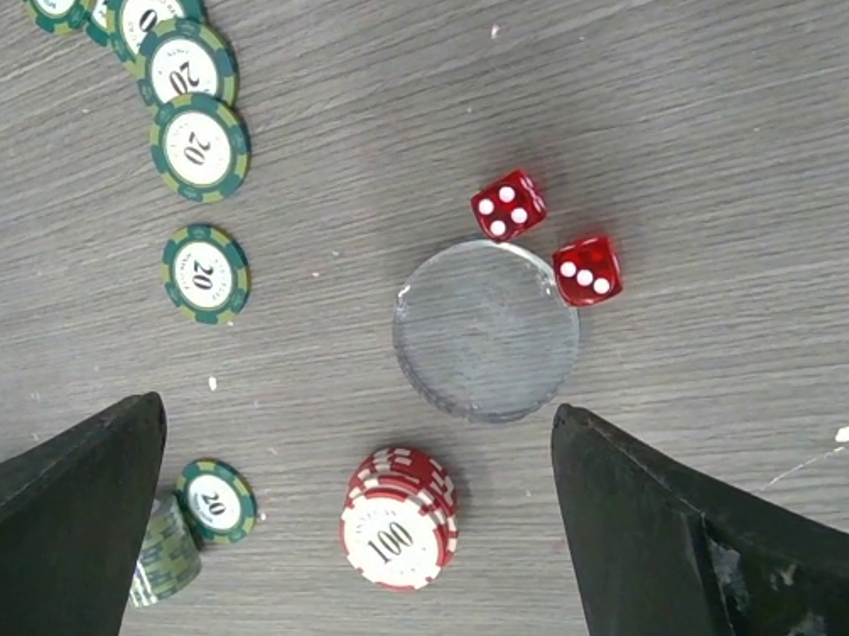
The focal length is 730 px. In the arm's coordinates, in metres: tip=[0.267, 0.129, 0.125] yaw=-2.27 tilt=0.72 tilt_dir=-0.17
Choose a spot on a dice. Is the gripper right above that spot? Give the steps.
Dice: at (508, 208)
Spot straight below the gripper: (489, 306)
Error right in the picture ≈ 0.007 m
Error up in the picture ≈ 0.035 m
Picture right, in the arm's axes = (cos(yaw), sin(yaw)) = (cos(-2.27), sin(-2.27)) = (-0.644, -0.765)
Picture up, in the arm's axes = (-sin(yaw), cos(yaw)) = (0.765, -0.644)
Move = error right × picture right + error up × picture up = 0.007 × (-0.644, -0.765) + 0.035 × (0.765, -0.644) = (0.022, -0.028) m
Goal = tip + move = (0.267, 0.129) + (0.022, -0.028) = (0.289, 0.101) m
Length of the move = √(0.022² + (-0.028)²) = 0.036 m
Lined up (within 0.02 m)? 0.036 ≥ 0.02, so no
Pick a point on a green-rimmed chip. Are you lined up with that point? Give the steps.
Green-rimmed chip: at (206, 265)
Spot straight below the gripper: (489, 306)
Error right in the picture ≈ -0.113 m
Error up in the picture ≈ 0.006 m
Picture right, in the arm's axes = (cos(yaw), sin(yaw)) = (cos(-2.27), sin(-2.27)) = (-0.644, -0.765)
Picture up, in the arm's axes = (-sin(yaw), cos(yaw)) = (0.765, -0.644)
Move = error right × picture right + error up × picture up = -0.113 × (-0.644, -0.765) + 0.006 × (0.765, -0.644) = (0.077, 0.083) m
Goal = tip + move = (0.267, 0.129) + (0.077, 0.083) = (0.344, 0.212) m
Length of the move = √(0.077² + 0.083²) = 0.113 m
Lined up (within 0.02 m)? 0.113 ≥ 0.02, so no
